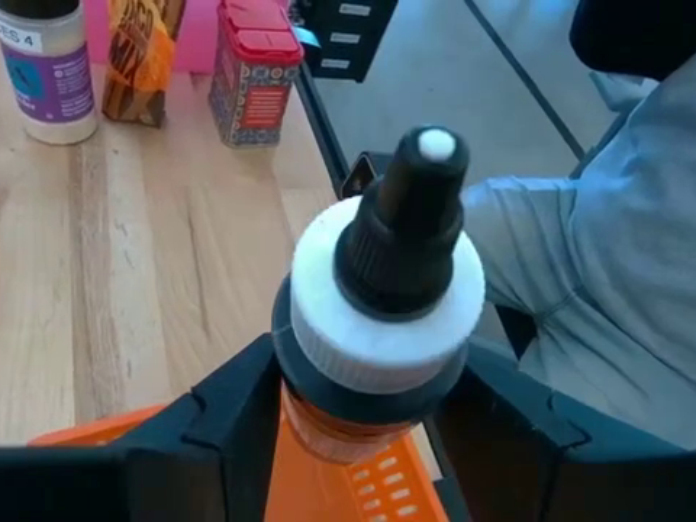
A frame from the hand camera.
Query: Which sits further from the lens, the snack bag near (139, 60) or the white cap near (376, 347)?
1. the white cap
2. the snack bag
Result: 2.
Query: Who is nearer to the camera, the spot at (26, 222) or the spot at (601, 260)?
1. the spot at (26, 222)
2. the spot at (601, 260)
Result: 1.
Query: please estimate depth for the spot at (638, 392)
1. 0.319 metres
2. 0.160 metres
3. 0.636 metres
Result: 3.
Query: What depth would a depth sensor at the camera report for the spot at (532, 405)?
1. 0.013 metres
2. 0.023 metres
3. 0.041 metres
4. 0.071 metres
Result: 4.
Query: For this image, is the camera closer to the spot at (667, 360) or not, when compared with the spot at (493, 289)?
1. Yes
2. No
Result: 1.
